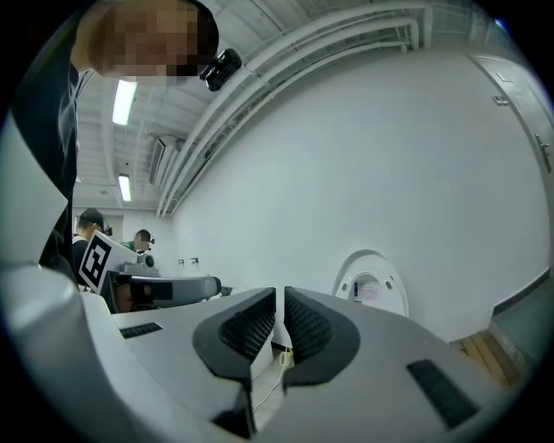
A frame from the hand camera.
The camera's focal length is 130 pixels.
Input: I'd like to know which is nearer the camera: point column 157, row 208 or point column 372, row 142. Tell me briefly.
Output: Going with point column 372, row 142.
Input: How distant is point column 369, row 219 from point column 254, row 263? Tell me briefly.
Output: Around 1.04 m, point to point.
Input: farther from camera: point column 254, row 263 or point column 208, row 270? Answer in a sentence.
Output: Point column 208, row 270 is further.
Input: what depth is point column 233, row 270 at
Tell me briefly.
Output: About 1.46 m.
Input: Is point column 206, row 112 or is point column 369, row 219 the farther one from the camera? Answer in a sentence.
Output: Point column 206, row 112 is deeper.
